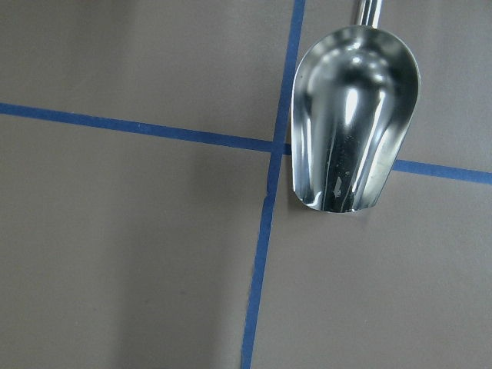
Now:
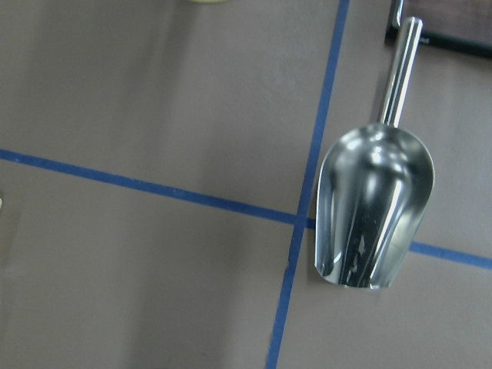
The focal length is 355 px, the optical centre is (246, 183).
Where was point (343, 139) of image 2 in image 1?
[315, 50]
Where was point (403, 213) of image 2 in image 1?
[387, 127]
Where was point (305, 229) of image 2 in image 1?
[283, 155]
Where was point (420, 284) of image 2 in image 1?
[410, 205]
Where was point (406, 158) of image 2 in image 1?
[388, 65]
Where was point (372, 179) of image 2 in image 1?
[351, 94]
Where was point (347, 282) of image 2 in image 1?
[329, 208]
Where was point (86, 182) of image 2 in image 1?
[44, 123]
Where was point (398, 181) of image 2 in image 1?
[380, 93]
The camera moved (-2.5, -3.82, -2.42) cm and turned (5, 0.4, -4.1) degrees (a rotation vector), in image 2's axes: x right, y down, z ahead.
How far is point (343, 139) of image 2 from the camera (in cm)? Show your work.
Match in image 1: (315, 50)
Lens distortion: small
Without the rotation = (315, 50) rotated by (-5, -0.4, 4.1) degrees = (319, 89)
Shift in y = 89 - 139 = -50 px
Pixels from centre = 89 - 183 = -94 px
Depth = (focal length * move down - pixels from centre * move ahead) / shift = (355 * (-3.82) - (-94) * (-2.42)) / (-50) = (-1356.1 - 227.48) / (-50) = -1583.58 / (-50) = 31.7 cm
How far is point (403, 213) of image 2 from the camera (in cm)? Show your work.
Match in image 1: (387, 127)
Lens distortion: small
Without the rotation = (387, 127) rotated by (-5, -0.4, 4.1) degrees = (385, 168)
Shift in y = 168 - 213 = -45 px
Pixels from centre = 168 - 183 = -15 px
Depth = (focal length * move down - pixels from centre * move ahead) / shift = (355 * (-3.82) - (-15) * (-2.42)) / (-45) = (-1356.1 - 36.3) / (-45) = -1392.4 / (-45) = 30.9 cm
